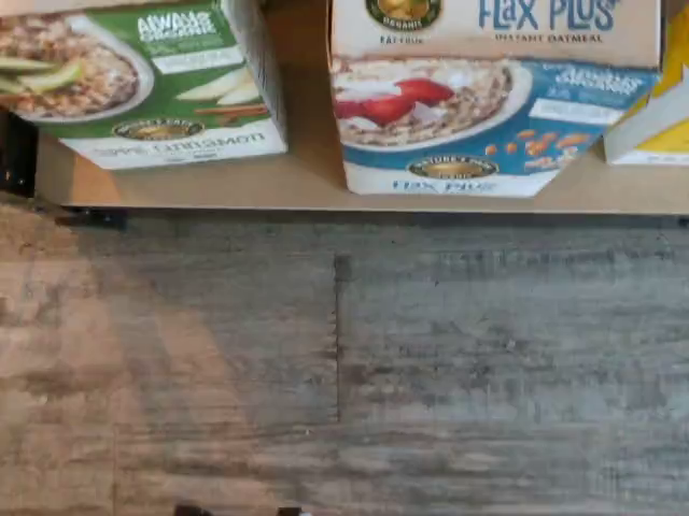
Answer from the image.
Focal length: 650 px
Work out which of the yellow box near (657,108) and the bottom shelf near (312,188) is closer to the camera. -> the yellow box
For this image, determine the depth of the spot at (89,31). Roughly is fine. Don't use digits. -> twenty-five centimetres
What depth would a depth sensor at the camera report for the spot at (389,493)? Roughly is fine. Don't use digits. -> fifty-one centimetres
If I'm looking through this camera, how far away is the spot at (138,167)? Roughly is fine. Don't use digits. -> forty-four centimetres
